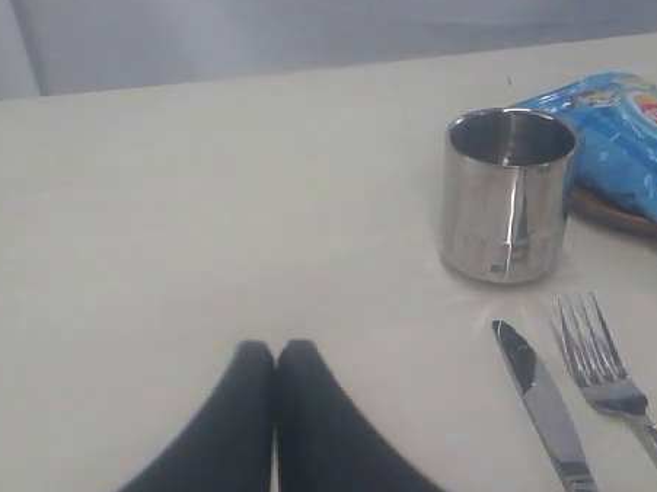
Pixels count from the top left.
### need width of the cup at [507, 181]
6.4 centimetres.

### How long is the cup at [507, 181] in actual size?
10.1 centimetres.

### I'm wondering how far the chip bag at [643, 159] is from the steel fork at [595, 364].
13.5 centimetres.

